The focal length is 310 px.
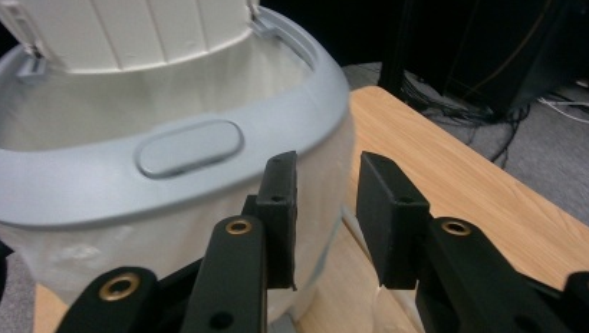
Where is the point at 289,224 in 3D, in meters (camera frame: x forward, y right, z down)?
(0.074, -0.001, 0.014)

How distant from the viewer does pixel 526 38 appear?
1.174 metres

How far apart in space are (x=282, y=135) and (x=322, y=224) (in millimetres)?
57

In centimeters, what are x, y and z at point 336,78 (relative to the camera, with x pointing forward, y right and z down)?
(16.5, 2.2, -4.7)

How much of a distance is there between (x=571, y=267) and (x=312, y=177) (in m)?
0.379

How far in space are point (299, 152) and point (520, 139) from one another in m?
1.661

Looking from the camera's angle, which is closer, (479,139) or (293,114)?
(293,114)

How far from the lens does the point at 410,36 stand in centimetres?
138.4

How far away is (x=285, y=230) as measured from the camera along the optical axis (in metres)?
0.074

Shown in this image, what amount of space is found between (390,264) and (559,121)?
75.86 inches

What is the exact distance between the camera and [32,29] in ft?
0.636

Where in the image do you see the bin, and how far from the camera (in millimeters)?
(171, 171), 117 millimeters

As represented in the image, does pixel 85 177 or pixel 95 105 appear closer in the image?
pixel 85 177

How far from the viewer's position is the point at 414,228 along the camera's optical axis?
3.04 inches

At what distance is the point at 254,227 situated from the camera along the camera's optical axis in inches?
2.79

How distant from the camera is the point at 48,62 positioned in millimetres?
203

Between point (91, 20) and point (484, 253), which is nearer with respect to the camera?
point (484, 253)

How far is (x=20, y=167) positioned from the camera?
0.387ft
